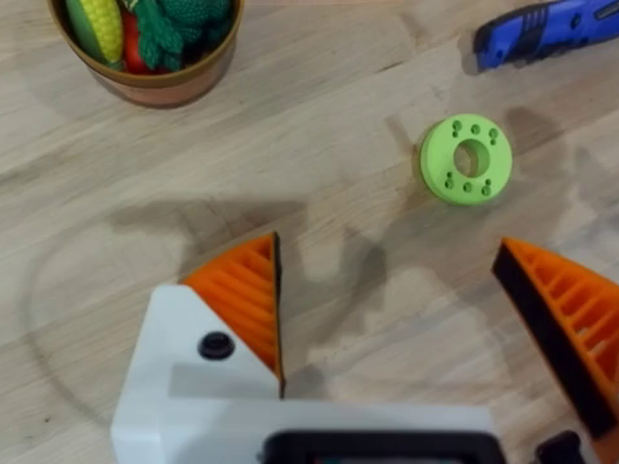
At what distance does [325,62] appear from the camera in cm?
46.1

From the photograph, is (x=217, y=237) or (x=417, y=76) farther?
(x=417, y=76)

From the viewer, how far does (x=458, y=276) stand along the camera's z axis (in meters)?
0.477

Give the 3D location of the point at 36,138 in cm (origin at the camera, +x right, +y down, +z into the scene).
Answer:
(-24.1, -8.3, 40.0)

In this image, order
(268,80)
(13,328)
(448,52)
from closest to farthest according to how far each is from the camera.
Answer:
(13,328) → (268,80) → (448,52)

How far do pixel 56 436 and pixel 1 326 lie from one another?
0.105 metres

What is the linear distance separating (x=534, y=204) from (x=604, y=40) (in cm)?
17.9

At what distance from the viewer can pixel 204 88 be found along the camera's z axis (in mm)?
415

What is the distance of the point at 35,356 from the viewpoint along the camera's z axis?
0.387 m

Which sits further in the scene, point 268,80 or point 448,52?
point 448,52

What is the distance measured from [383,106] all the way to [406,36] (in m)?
0.077

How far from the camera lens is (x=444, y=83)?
1.598 ft

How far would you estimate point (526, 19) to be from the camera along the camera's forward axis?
0.467 metres

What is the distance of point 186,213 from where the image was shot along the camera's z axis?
42.2 cm

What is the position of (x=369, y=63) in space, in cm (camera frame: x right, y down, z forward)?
(5.9, -16.6, 47.1)

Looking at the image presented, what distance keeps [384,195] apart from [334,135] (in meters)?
0.076

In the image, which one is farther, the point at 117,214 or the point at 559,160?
the point at 559,160

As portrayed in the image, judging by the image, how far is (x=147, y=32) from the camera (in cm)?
35.7

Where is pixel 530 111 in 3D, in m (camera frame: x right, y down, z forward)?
(0.228, -0.125, 0.506)

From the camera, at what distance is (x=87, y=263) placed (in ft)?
1.318

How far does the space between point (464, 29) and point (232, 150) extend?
0.891 feet

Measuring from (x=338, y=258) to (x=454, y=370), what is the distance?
16.0 cm

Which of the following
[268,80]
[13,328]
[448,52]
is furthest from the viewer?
[448,52]
